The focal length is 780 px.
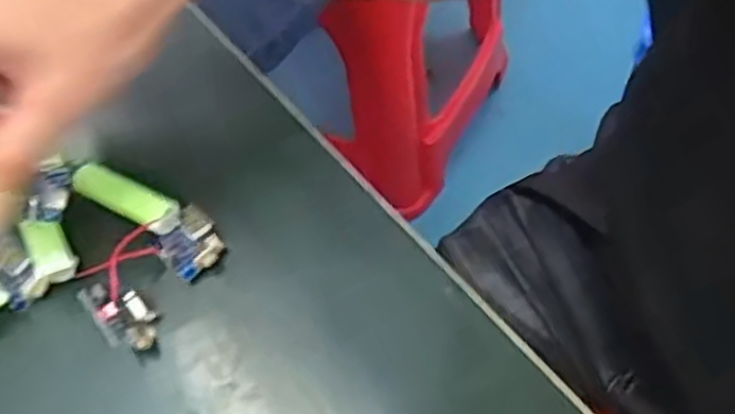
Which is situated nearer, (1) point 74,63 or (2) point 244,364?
(1) point 74,63

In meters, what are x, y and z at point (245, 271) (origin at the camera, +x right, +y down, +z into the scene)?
(-0.053, 0.028, 0.346)

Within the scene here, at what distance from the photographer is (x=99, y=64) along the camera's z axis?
28.2cm

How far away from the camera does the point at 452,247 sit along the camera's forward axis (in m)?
0.597

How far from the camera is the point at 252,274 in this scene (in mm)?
346

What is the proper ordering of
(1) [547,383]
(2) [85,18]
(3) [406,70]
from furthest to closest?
(3) [406,70] > (1) [547,383] > (2) [85,18]

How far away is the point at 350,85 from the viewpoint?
1004 mm

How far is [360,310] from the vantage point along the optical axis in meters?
0.334

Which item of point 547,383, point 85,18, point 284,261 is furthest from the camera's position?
point 284,261

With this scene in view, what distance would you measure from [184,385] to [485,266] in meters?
0.277

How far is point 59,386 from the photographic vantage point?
33.2 centimetres

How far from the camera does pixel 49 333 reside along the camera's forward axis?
34.1cm

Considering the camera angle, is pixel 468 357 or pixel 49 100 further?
pixel 468 357

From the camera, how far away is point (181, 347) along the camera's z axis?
0.333 metres

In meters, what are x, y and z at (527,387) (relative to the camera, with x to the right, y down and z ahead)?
(0.066, 0.075, 0.315)

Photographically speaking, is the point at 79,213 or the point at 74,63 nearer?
the point at 74,63

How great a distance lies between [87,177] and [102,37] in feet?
0.316

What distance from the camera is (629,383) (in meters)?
0.484

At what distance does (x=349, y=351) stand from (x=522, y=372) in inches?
2.86

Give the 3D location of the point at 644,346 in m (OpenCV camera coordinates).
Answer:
(0.173, 0.087, 0.470)

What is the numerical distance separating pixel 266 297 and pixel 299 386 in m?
0.041

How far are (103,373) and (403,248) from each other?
5.28 inches

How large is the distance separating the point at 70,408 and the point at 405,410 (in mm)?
135
